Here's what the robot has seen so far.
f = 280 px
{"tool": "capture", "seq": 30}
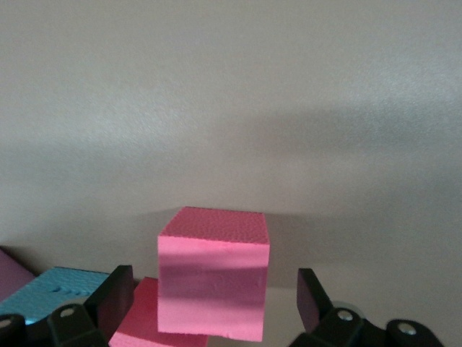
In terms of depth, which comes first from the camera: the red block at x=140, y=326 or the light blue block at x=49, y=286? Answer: the red block
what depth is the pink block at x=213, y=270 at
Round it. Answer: 15 cm
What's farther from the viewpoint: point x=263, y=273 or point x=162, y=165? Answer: point x=162, y=165
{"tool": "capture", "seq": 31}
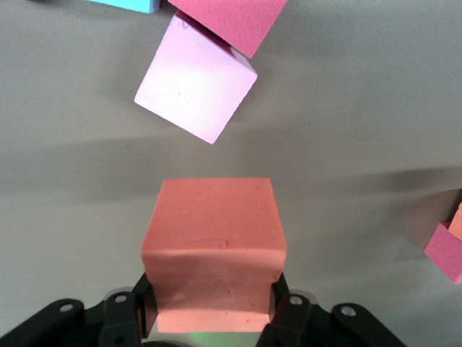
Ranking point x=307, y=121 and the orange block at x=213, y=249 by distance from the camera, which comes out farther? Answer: point x=307, y=121
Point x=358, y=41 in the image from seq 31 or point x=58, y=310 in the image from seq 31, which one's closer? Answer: point x=58, y=310 in the image from seq 31
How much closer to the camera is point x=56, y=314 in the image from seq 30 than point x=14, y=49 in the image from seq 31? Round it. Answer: 11 cm
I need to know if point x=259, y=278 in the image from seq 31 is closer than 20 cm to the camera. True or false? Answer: true
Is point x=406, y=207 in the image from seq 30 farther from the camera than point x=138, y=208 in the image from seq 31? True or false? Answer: false
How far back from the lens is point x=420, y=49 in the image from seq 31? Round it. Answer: 25 cm
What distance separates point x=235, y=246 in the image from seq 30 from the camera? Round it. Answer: 15 cm
